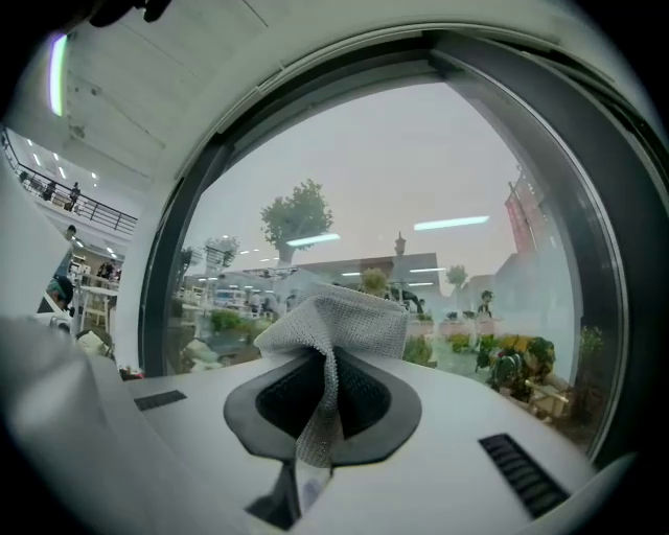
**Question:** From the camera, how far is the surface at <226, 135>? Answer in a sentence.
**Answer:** The picture puts the surface at <226, 135> at a depth of 36.0 in.

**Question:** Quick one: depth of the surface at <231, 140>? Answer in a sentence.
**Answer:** Measured from the camera, the surface at <231, 140> is 37.7 in away.

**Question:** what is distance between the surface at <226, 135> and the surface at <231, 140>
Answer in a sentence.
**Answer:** The actual distance between the surface at <226, 135> and the surface at <231, 140> is close to 2.6 in.

